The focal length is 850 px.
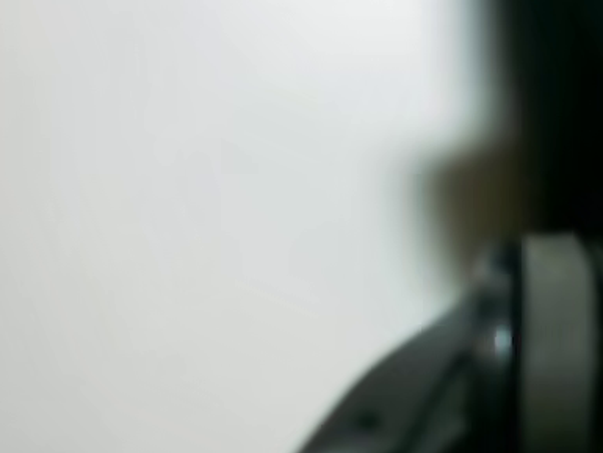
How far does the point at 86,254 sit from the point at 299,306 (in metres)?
0.04

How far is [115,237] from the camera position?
0.19 metres

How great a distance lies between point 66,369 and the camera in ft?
0.61

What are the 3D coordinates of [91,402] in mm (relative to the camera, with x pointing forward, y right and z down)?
(186, -41, 36)

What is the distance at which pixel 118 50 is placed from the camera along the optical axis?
0.19 m

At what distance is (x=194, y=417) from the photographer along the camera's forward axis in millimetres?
185

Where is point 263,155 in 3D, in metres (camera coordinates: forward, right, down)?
(0.186, -0.006, -0.014)

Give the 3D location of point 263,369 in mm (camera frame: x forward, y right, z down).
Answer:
(185, -7, 30)

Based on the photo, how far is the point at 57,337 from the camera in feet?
0.61

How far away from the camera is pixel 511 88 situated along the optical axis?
185 millimetres

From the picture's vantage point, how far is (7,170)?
0.618ft

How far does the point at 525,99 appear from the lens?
0.18 m

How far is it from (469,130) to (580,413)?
10.3 centimetres

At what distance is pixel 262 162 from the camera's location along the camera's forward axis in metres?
0.19
